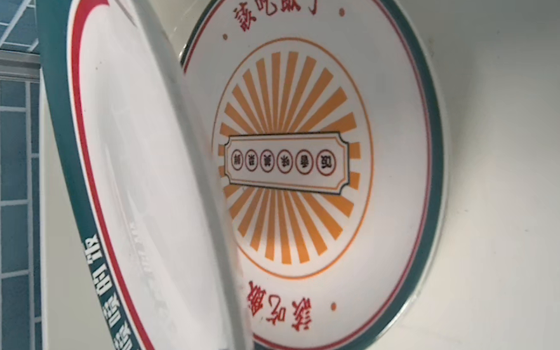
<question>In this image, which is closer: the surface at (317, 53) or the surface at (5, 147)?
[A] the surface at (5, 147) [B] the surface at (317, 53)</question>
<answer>B</answer>
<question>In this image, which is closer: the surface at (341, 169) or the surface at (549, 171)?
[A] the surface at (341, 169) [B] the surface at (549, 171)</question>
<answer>B</answer>
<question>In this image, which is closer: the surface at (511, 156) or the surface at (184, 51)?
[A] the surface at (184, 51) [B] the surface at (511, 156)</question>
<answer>B</answer>
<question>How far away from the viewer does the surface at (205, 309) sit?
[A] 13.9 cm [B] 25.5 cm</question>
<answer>A</answer>
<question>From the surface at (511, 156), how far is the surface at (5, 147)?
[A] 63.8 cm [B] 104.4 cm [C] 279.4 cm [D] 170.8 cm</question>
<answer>A</answer>
